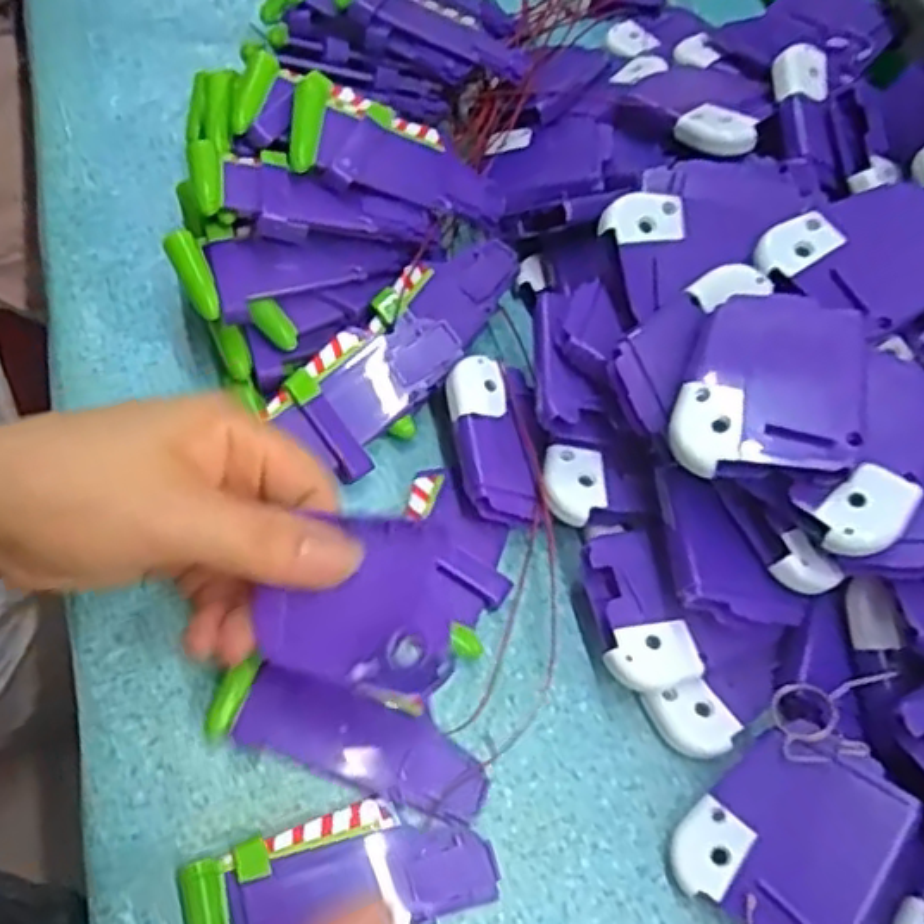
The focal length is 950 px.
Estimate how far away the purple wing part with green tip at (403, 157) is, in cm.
37.4
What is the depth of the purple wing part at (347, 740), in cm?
30.4
